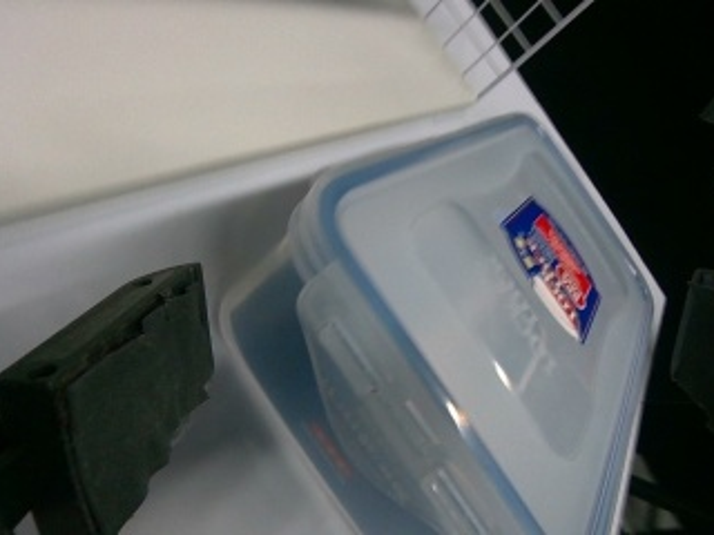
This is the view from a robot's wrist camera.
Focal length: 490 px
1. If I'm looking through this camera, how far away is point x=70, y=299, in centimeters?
I'd estimate 13.7 cm.
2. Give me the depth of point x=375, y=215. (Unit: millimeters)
I'd estimate 127 mm.
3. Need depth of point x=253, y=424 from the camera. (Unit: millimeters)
Roughly 152 mm.
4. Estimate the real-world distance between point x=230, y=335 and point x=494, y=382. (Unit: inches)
Roughly 3.2 in.
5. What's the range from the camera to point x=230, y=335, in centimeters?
Point x=230, y=335 sits about 15.5 cm away.
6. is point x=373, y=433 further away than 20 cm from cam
No
